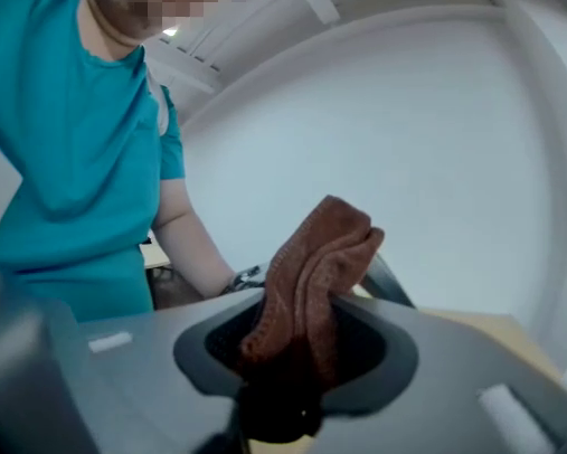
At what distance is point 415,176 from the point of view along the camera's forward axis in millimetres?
666

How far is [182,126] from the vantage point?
106.12 inches

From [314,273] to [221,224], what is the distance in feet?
5.627

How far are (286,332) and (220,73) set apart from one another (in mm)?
2706

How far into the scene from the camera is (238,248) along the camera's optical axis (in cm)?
151.5

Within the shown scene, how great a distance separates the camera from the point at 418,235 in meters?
0.668

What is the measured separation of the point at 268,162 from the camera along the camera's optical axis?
4.198 feet

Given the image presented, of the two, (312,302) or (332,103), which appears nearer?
(312,302)

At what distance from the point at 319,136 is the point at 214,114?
1.777 m

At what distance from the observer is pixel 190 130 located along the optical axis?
2435 millimetres

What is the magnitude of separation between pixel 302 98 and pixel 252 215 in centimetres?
101.1

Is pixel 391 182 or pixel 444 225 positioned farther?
pixel 391 182

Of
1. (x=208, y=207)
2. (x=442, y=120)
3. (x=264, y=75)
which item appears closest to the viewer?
(x=442, y=120)

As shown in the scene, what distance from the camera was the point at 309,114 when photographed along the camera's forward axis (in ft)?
3.421

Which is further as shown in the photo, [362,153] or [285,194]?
[285,194]

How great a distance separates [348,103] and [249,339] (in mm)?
1213

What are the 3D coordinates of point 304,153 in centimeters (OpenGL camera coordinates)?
(14.1, 49.5, -107.1)

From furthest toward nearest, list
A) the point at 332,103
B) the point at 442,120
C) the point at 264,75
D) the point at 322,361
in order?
the point at 264,75 > the point at 332,103 > the point at 442,120 > the point at 322,361

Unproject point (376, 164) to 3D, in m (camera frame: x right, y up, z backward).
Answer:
(0.493, 0.325, -0.786)

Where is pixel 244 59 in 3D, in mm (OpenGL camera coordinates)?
(-495, 1937, -1428)

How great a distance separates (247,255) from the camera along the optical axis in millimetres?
1438

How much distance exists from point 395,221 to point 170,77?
344.1cm

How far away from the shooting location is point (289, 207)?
115.8cm
